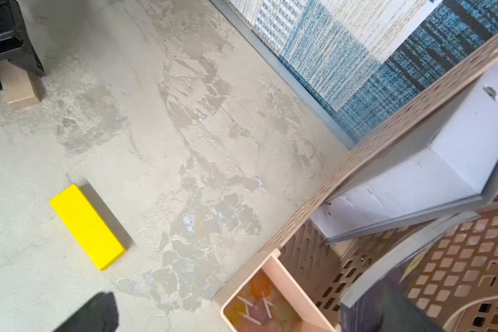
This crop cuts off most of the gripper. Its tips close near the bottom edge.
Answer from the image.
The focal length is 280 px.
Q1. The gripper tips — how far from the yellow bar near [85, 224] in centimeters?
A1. 27.3

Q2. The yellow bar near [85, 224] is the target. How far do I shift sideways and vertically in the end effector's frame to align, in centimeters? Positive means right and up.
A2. [-17.9, -10.9]

